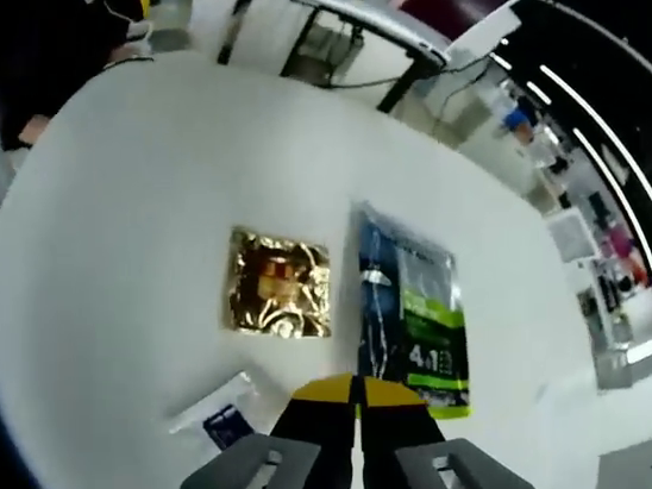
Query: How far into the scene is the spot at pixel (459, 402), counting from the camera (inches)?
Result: 5.8in
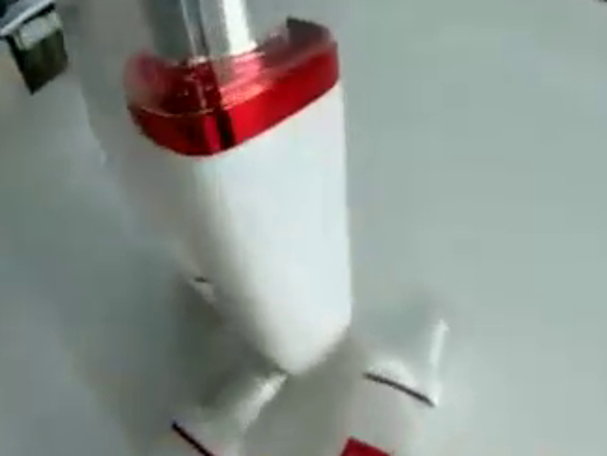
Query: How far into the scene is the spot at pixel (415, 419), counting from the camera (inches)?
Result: 4.6in
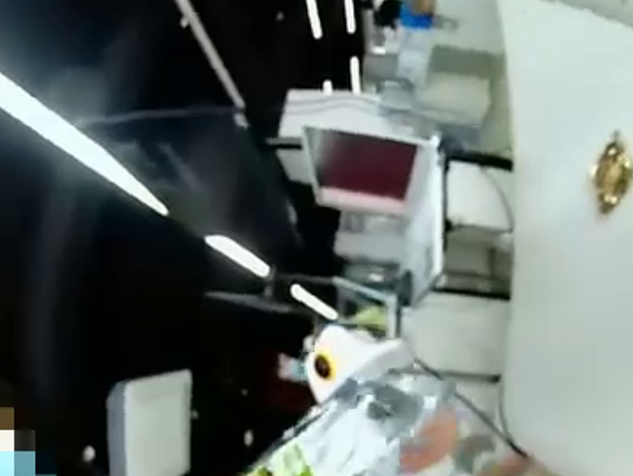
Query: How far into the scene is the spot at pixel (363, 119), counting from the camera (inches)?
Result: 160.6in
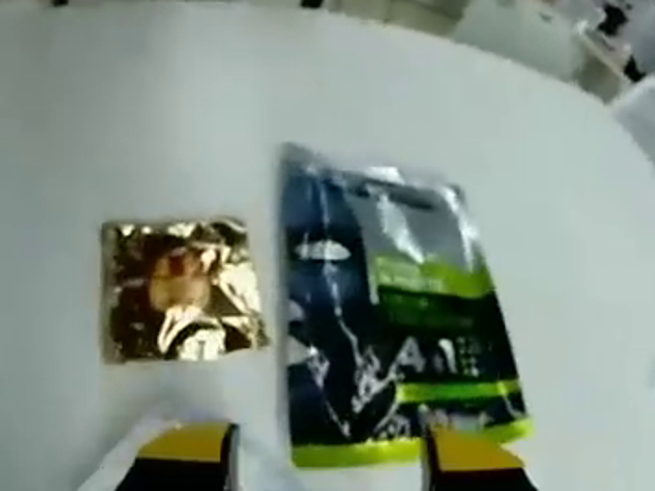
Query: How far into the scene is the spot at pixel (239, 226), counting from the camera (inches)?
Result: 6.8in
